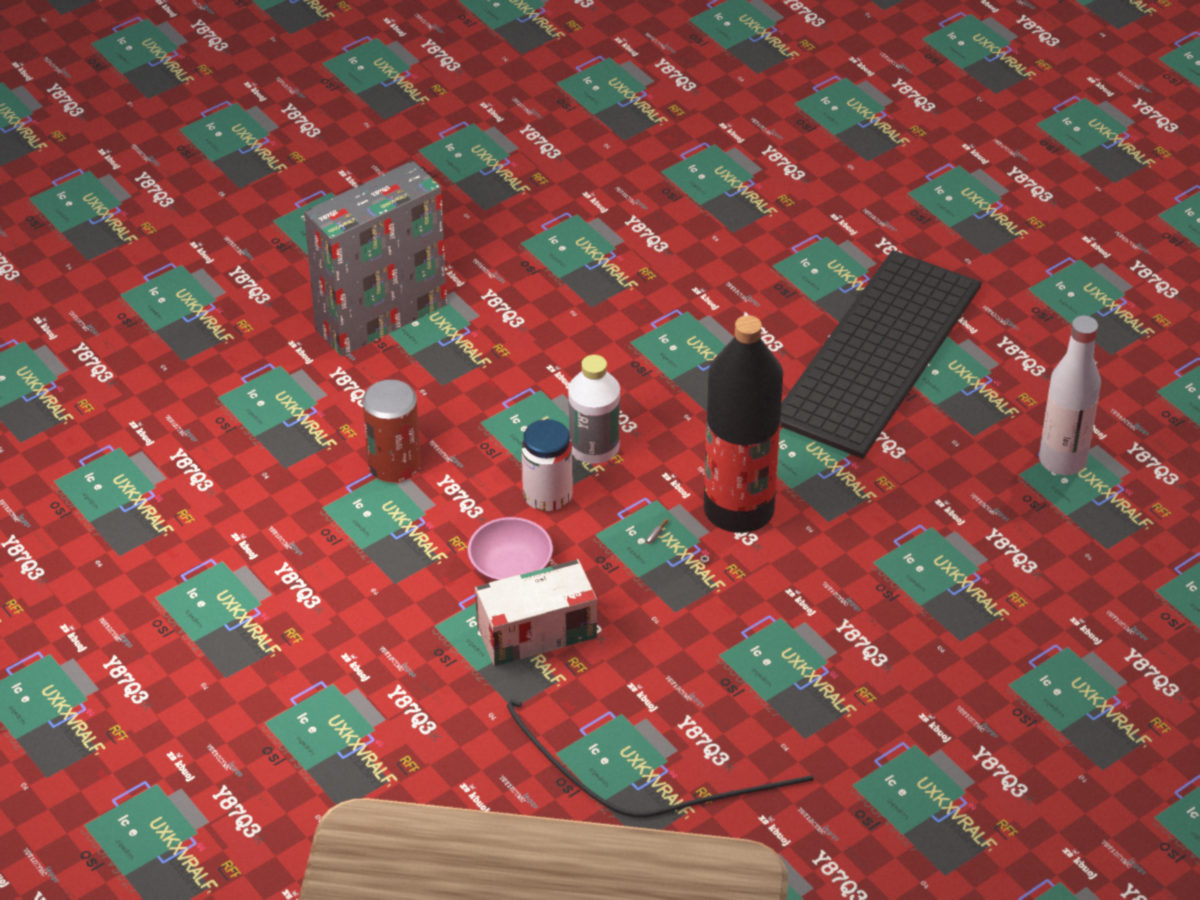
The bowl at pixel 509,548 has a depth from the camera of 3.60 metres.
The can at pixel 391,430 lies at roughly 3.61 metres from the camera.
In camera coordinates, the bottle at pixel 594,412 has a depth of 3.64 metres.
